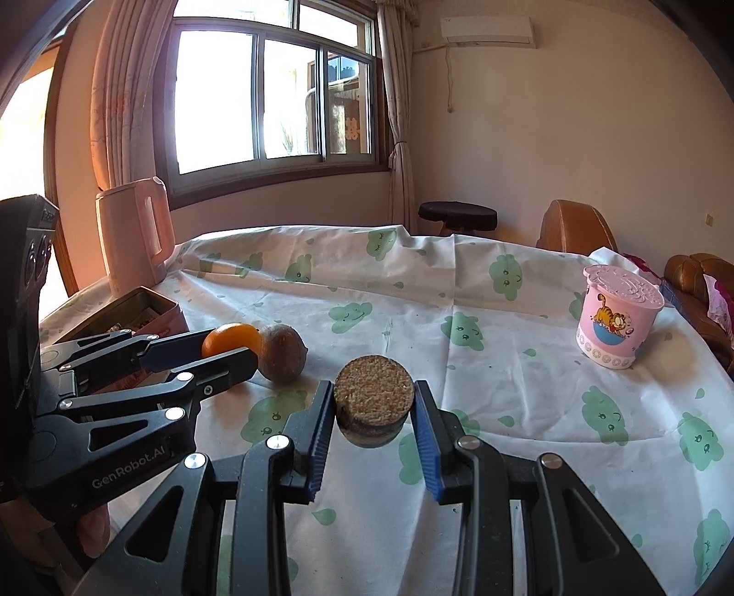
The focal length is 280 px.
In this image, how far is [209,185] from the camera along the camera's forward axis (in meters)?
1.091

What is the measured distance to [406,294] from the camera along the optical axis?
0.345m

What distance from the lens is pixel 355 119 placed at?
1.807m

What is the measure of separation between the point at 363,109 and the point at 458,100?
0.820 m

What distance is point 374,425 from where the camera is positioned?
9.9 centimetres

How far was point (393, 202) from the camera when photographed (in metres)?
2.228

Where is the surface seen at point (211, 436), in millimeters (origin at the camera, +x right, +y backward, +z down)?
(-117, -171, 89)

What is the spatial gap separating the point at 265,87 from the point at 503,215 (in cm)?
200.1

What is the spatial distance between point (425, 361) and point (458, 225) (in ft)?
6.033

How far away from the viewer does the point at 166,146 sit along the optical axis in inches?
31.90

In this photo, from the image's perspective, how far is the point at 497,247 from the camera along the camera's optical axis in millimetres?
345

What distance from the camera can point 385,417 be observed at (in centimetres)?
10.1

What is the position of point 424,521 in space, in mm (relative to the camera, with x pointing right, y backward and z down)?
(29, -121, 112)

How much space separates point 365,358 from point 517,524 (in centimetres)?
12.5

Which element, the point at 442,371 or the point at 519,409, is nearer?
the point at 519,409

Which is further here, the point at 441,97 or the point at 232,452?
the point at 441,97

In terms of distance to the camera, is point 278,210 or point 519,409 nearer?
point 519,409
